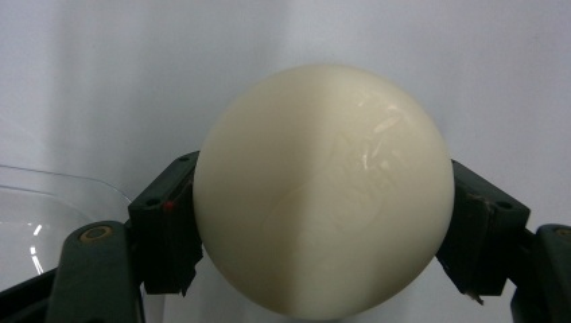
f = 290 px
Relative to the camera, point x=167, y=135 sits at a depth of 10.4 centimeters.
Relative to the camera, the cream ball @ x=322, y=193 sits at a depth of 6.5 centimeters.
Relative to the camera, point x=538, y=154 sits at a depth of 10.4 centimeters.
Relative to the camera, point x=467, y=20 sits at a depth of 9.8 centimeters.
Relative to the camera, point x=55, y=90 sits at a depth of 10.3 centimeters.
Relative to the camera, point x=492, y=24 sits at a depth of 9.8 centimeters.
